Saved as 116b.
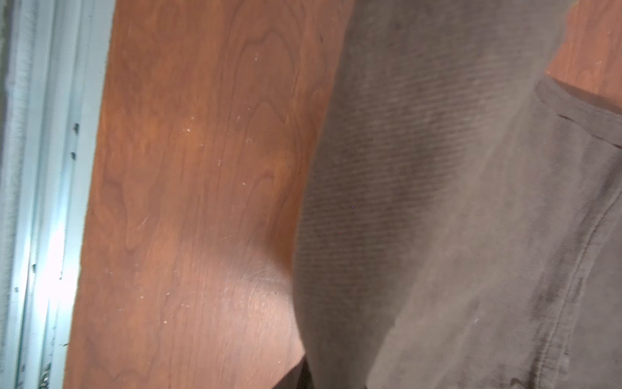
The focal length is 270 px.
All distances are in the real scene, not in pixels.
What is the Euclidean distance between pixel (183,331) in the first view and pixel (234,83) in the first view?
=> about 7.3in
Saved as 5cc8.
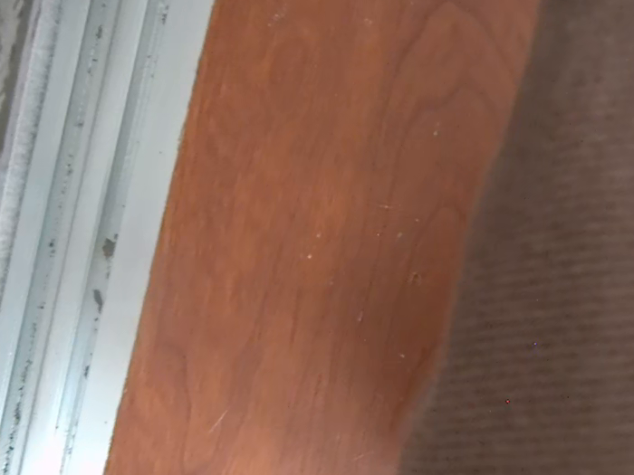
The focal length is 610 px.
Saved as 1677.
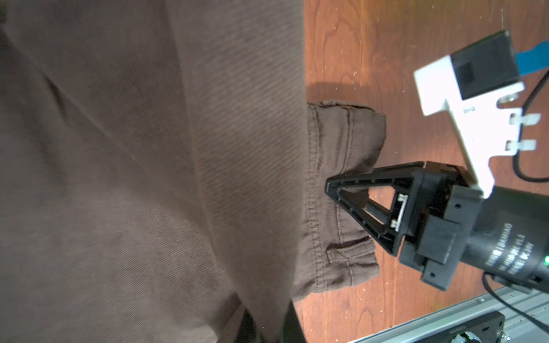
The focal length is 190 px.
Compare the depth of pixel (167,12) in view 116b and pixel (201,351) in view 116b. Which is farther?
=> pixel (201,351) in view 116b
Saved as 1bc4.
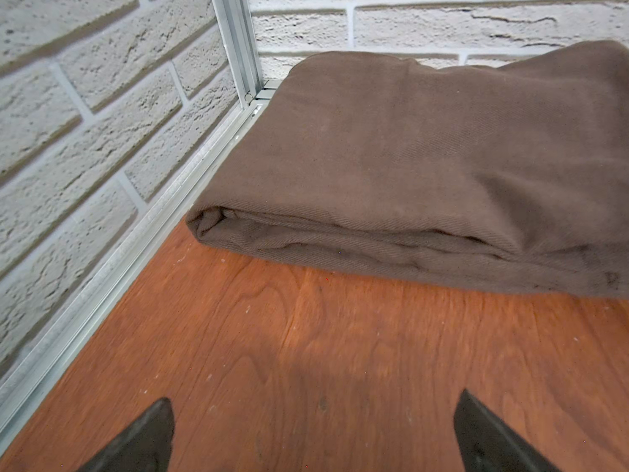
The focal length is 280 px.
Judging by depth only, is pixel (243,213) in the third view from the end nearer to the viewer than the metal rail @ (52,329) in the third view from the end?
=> yes
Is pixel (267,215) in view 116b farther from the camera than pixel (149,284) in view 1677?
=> yes
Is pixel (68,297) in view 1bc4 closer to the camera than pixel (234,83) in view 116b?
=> no
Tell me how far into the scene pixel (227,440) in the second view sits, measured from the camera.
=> about 10.2in
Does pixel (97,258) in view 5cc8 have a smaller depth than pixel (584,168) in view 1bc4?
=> no
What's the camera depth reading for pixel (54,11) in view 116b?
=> about 8.8in
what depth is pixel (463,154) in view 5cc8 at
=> about 9.7in
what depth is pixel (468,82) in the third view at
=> about 4.8in
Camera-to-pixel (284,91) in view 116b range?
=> about 8.0in
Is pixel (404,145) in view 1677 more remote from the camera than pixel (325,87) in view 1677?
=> yes
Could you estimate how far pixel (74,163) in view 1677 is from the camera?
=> about 5.6in
